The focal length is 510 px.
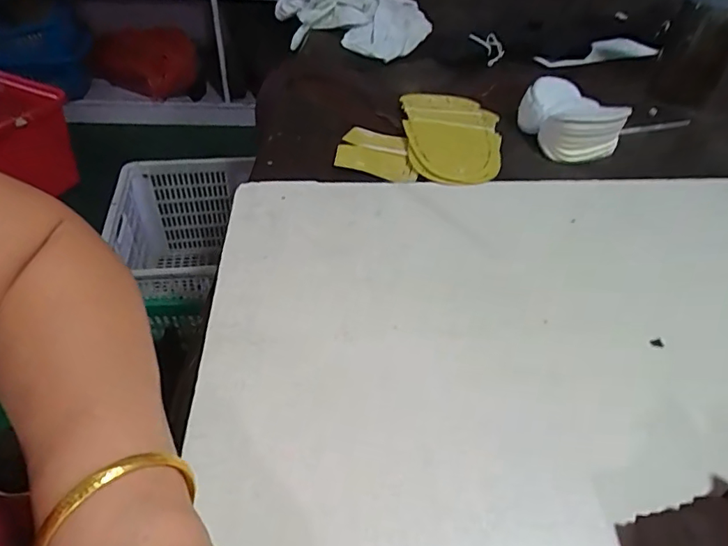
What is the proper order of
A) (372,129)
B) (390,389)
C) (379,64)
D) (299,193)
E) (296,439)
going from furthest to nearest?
(379,64)
(372,129)
(299,193)
(390,389)
(296,439)

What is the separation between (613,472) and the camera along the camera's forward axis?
0.930 feet

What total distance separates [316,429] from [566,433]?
5.82 inches

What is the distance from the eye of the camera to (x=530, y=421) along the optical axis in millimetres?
302

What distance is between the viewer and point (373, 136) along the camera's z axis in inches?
21.14

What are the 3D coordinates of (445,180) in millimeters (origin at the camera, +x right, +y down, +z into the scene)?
(78, -89, 485)

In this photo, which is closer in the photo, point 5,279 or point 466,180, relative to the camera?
point 5,279

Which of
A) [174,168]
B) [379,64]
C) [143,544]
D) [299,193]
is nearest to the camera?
[143,544]

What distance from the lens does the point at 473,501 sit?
0.267 metres

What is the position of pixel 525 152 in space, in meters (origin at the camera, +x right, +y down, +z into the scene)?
(0.175, -0.131, 0.549)

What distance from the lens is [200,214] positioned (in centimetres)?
144.3

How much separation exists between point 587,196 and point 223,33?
6.002 ft

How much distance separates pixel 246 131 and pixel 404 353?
1852mm

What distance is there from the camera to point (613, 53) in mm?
822

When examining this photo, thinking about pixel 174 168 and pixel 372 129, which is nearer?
pixel 372 129

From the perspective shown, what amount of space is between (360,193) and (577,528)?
1.012 feet

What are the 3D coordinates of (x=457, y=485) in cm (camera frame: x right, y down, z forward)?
(5.1, 11.5, 27.3)

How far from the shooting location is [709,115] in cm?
67.3

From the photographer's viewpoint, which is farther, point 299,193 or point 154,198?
point 154,198

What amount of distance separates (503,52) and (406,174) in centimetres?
37.2

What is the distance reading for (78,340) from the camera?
0.239 m

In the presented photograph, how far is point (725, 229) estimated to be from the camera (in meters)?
0.455

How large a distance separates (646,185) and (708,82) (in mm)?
320
